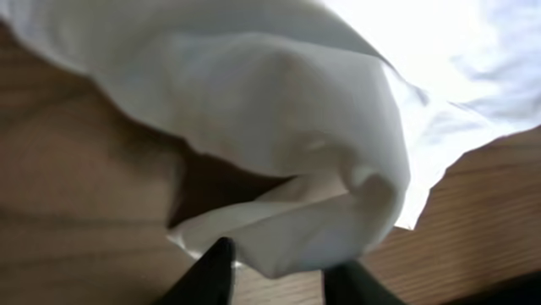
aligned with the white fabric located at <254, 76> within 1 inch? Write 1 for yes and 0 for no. 0
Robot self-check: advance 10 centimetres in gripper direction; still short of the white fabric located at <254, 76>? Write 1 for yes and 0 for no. 0
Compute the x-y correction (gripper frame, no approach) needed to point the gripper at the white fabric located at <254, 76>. 0.7 centimetres left; 4.9 centimetres up
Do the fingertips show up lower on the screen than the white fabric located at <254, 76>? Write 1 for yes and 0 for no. 1
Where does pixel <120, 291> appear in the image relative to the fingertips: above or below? below
